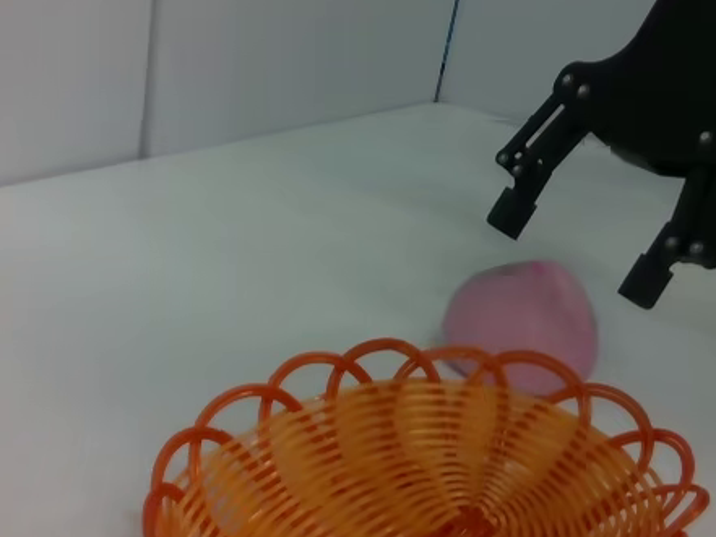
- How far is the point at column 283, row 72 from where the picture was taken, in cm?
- ~68.2 centimeters
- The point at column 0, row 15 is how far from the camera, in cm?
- ~48.0 centimeters
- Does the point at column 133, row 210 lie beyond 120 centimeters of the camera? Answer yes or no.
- no
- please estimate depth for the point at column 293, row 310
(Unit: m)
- ~0.435 meters
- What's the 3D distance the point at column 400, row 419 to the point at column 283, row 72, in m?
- ~0.414 meters
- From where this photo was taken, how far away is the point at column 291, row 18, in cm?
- ~66.8 centimeters
